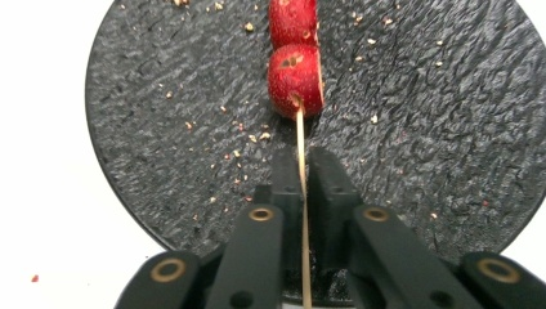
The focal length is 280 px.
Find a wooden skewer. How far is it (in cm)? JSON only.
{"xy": [305, 267], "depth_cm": 8.2}
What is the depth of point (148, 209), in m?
0.10
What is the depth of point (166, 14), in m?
0.14
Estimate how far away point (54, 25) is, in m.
0.16
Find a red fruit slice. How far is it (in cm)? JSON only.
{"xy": [294, 80], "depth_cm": 9.9}
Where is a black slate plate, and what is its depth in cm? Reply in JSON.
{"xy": [446, 162], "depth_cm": 11.8}
